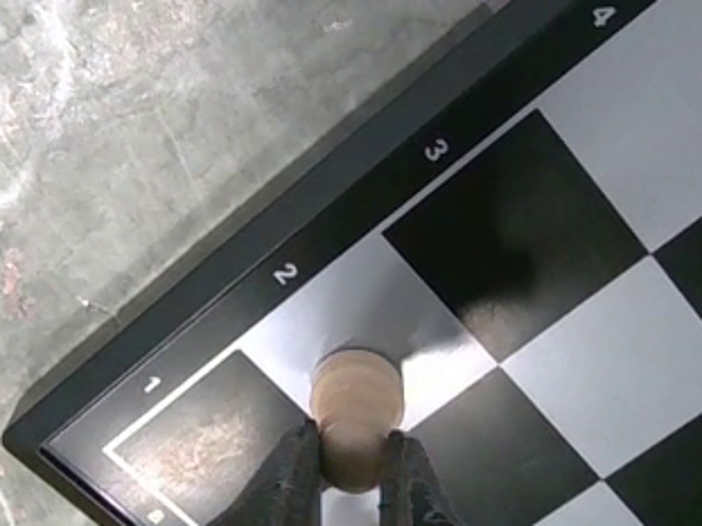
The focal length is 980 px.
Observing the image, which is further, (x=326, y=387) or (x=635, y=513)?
(x=635, y=513)

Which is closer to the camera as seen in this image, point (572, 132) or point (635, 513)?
point (572, 132)

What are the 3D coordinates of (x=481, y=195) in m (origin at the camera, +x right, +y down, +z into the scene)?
(0.021, -0.011, 0.156)

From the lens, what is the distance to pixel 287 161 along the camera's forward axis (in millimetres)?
171

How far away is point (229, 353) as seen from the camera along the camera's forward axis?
0.167 metres

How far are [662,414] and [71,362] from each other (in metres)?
0.107

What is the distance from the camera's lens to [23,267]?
179mm

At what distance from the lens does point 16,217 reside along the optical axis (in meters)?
0.176

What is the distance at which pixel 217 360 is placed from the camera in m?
0.168

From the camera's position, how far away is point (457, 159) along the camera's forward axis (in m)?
0.154

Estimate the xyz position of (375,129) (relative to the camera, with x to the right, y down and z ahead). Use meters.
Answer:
(0.004, -0.020, 0.154)

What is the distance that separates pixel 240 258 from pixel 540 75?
56 mm

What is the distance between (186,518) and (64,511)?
1.37 inches

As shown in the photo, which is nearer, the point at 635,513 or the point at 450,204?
the point at 450,204

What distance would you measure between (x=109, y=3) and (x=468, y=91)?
2.35 inches

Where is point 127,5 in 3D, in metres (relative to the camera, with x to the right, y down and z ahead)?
(-0.036, -0.041, 0.162)

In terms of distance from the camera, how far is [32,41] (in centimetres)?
16.4

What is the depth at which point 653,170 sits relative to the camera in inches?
6.05

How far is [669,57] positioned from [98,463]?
119mm

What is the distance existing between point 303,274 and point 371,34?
4.1 centimetres

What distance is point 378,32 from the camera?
0.533ft
